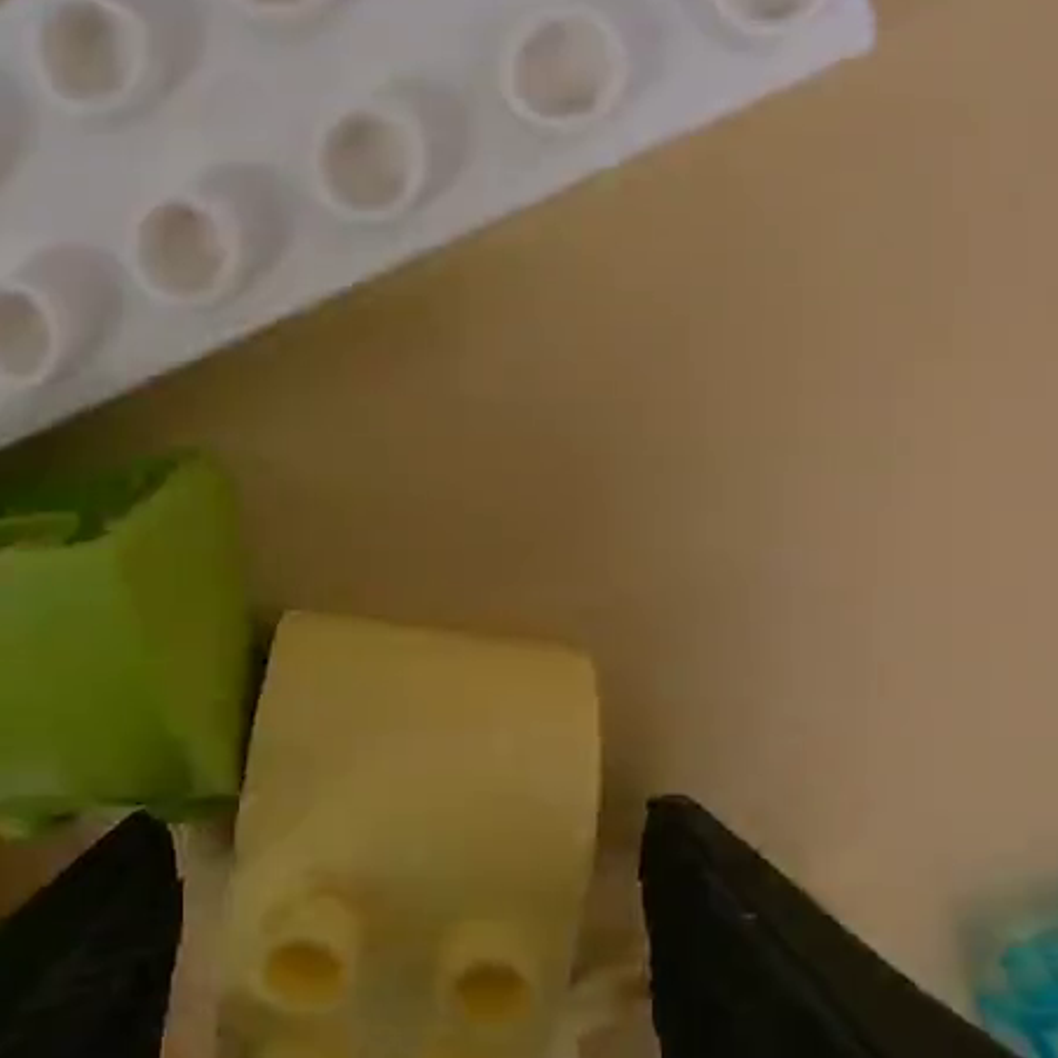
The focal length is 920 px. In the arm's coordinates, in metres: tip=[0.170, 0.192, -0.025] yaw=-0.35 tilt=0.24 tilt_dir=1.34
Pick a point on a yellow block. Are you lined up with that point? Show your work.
Yellow block: at (425, 735)
Where the gripper would land: (414, 852)
Offset right in the picture ~ 0.001 m
Offset up in the picture ~ 0.017 m
Picture right, in the arm's axes = (cos(yaw), sin(yaw)) = (cos(-0.35), sin(-0.35)) = (0.939, -0.343)
Picture up, in the arm's axes = (-sin(yaw), cos(yaw)) = (0.343, 0.939)
Move = offset right * picture right + offset up * picture up = 0.001 * (0.939, -0.343) + 0.017 * (0.343, 0.939) = (0.007, 0.016) m
New position = tip + move = (0.170, 0.192) + (0.007, 0.016) = (0.177, 0.208) m
Distance to move = sqrt(0.007**2 + 0.016**2) = 0.017 m
Lined up (within 0.02 m)? 0.017 < 0.02, so yes
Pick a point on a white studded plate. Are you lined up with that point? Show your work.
White studded plate: at (275, 160)
Where the gripper would land: (414, 852)
Offset right in the picture ~ -0.011 m
Offset up in the picture ~ 0.066 m
Picture right, in the arm's axes = (cos(yaw), sin(yaw)) = (cos(-0.35), sin(-0.35)) = (0.939, -0.343)
Picture up, in the arm's axes = (-sin(yaw), cos(yaw)) = (0.343, 0.939)
Move = offset right * picture right + offset up * picture up = -0.011 * (0.939, -0.343) + 0.066 * (0.343, 0.939) = (0.012, 0.066) m
New position = tip + move = (0.170, 0.192) + (0.012, 0.066) = (0.182, 0.258) m
Distance to move = sqrt(0.012**2 + 0.066**2) = 0.067 m
Lined up (within 0.02 m)? 0.067 >= 0.02, so no
